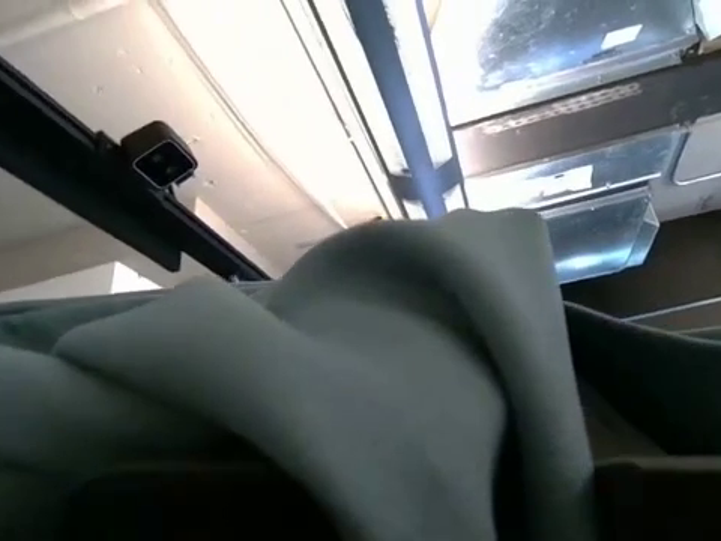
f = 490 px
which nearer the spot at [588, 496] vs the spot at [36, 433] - The spot at [588, 496].
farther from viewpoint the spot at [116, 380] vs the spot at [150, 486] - The spot at [116, 380].
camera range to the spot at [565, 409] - 64 millimetres.
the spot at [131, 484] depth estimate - 37 millimetres.
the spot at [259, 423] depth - 61 millimetres.
